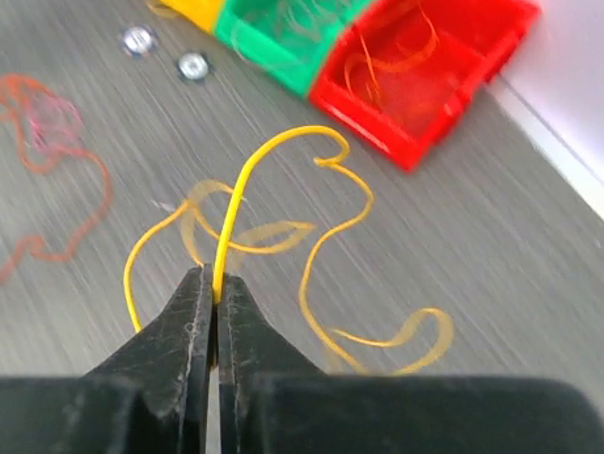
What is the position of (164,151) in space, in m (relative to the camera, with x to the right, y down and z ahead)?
(-0.136, -0.074, 0.545)

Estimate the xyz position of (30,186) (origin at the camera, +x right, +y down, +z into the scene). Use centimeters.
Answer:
(-26.4, -3.9, 52.2)

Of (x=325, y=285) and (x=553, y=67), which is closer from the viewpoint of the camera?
(x=325, y=285)

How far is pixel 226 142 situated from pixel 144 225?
4.50 inches

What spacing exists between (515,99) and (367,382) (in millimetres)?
609

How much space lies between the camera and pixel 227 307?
0.114 meters

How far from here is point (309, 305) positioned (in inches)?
19.58

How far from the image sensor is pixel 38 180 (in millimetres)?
526

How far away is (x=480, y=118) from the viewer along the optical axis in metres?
0.578

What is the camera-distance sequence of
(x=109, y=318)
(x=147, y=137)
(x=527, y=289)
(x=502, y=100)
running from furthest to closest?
(x=502, y=100) > (x=147, y=137) > (x=527, y=289) > (x=109, y=318)

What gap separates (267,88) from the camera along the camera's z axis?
1.894 feet

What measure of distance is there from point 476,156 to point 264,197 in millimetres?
205

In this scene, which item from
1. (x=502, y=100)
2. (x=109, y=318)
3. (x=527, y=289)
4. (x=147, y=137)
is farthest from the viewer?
(x=502, y=100)

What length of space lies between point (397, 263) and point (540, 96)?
0.733 feet

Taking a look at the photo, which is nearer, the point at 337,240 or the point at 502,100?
the point at 337,240

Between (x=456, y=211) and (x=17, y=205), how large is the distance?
0.413 m

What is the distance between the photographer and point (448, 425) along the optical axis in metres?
0.035

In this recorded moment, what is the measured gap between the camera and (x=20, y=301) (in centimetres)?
48.1

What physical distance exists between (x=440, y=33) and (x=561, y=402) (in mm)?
604

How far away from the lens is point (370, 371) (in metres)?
0.479

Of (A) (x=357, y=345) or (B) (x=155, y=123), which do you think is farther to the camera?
(B) (x=155, y=123)

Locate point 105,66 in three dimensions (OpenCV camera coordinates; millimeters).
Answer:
(-209, -171, 578)

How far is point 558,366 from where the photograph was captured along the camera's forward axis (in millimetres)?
492
